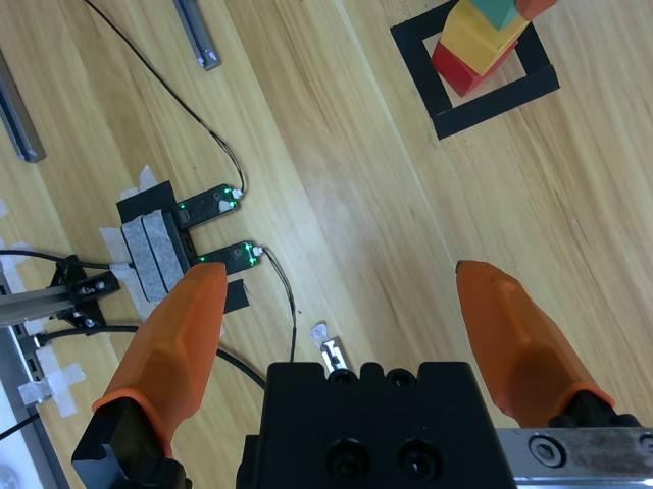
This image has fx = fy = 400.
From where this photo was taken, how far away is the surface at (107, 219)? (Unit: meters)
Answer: It's about 0.368 m away.
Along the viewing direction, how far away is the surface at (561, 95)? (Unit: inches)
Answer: 12.5 in.
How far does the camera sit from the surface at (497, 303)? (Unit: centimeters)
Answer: Somewhere near 11.3 cm.
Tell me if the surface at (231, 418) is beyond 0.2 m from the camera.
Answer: Yep.
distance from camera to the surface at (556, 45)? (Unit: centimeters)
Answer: The camera is 31.6 cm from the surface at (556, 45).
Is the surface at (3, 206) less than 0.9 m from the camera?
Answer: Yep.
